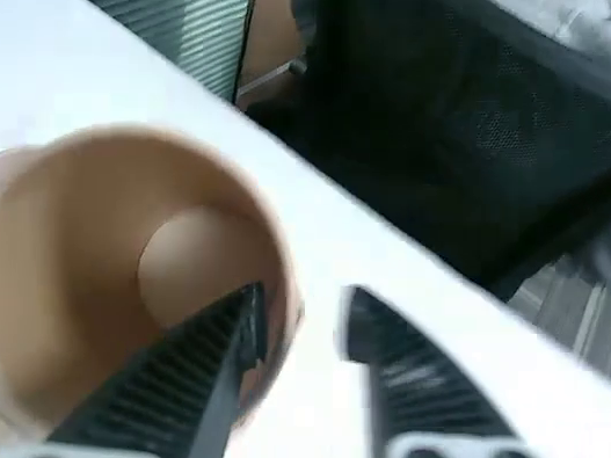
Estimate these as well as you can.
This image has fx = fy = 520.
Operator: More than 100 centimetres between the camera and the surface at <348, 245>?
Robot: No
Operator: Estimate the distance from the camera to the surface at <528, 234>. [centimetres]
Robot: Approx. 68.1 centimetres
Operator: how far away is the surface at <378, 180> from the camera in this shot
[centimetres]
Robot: Approx. 70.9 centimetres
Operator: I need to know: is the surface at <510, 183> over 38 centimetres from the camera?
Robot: Yes
